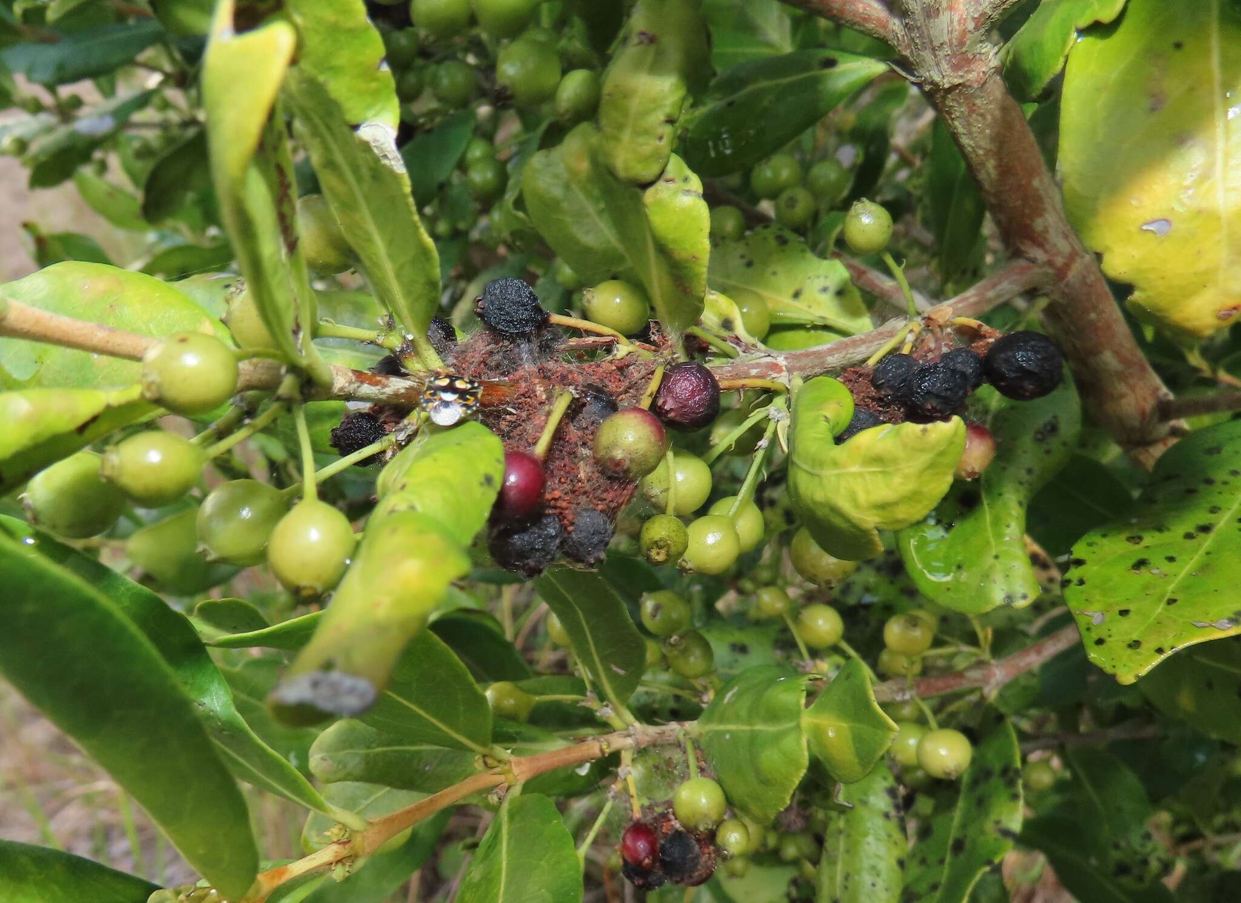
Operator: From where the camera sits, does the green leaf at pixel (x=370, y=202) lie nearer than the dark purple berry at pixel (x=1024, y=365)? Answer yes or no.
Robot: Yes.
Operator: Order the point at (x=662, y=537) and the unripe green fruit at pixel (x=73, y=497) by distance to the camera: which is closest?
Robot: Looks like the unripe green fruit at pixel (x=73, y=497).
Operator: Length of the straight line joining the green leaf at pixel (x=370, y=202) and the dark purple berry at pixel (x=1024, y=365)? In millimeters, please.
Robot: roughly 68 mm
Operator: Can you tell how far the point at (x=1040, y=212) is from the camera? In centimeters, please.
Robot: 14.4 cm from the camera.
